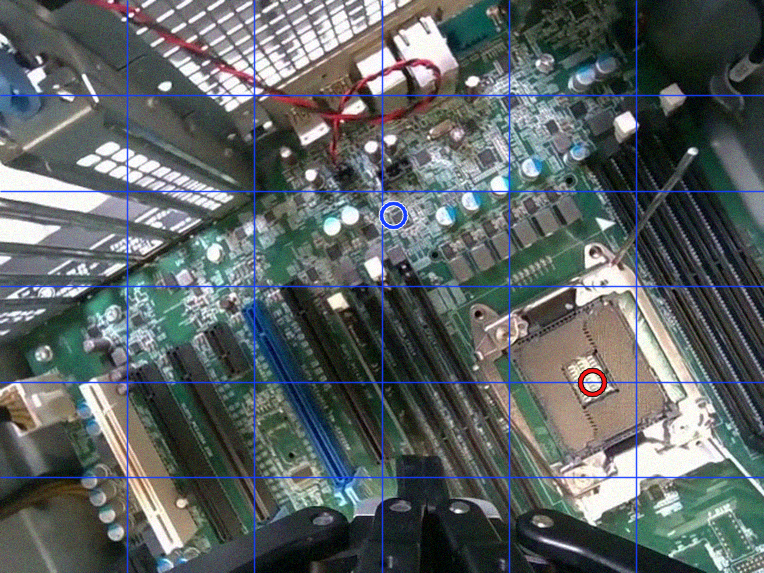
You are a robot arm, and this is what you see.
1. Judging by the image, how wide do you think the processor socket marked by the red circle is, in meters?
Around 0.079 m across.
